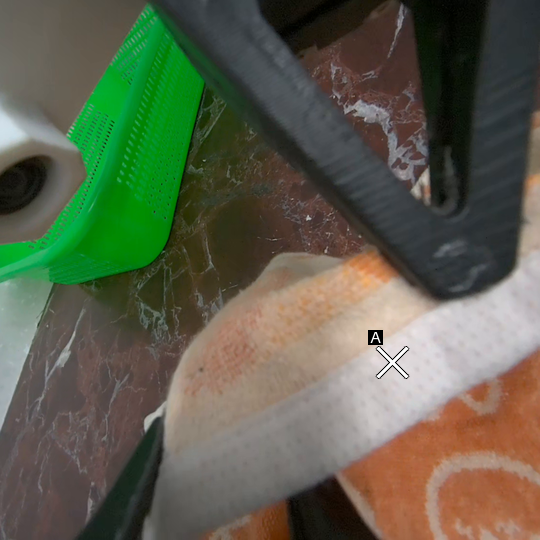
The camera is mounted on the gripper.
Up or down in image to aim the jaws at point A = up
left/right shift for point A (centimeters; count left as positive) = -3.3
